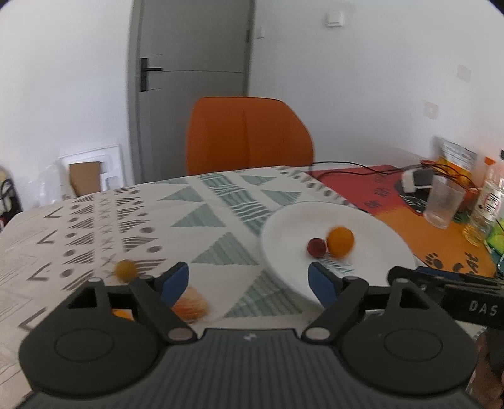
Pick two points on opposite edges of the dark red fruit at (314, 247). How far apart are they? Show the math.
Physical size: about 2.5 cm
Opposite edges: (306, 247), (326, 247)
Size in the image = 326 - 306 = 20 px
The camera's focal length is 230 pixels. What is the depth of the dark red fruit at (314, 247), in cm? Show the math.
Depth = focal length * physical size / size in the image = 230 * 2.5 / 20 = 28.8 cm
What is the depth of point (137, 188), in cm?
42.9
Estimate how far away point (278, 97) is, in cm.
134.7
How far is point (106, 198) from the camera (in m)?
0.39
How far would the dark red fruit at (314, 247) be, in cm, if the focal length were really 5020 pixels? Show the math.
Depth = focal length * physical size / size in the image = 5020 * 2.5 / 20 = 627.5 cm
